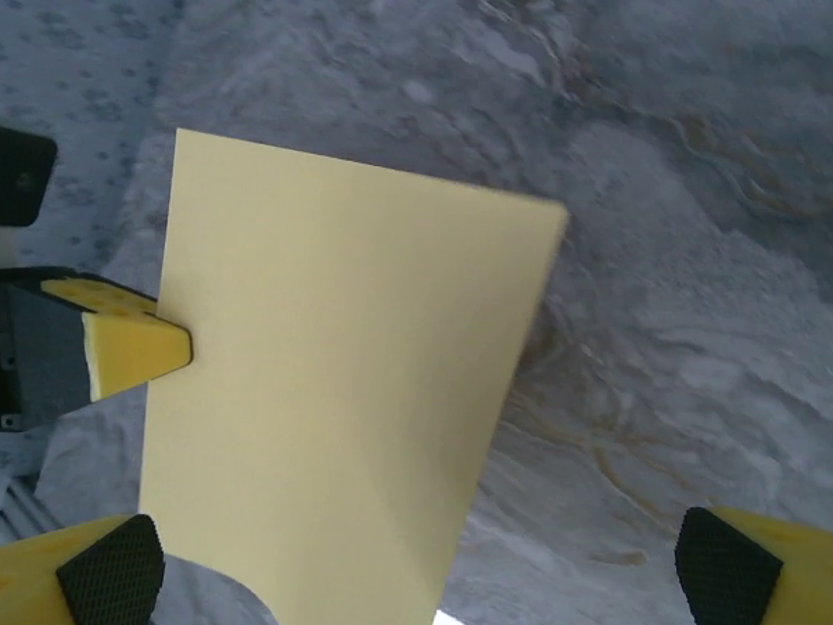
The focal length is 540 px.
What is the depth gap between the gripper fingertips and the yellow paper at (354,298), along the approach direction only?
11.6 cm
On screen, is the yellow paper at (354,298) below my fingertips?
no
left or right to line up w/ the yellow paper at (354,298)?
left
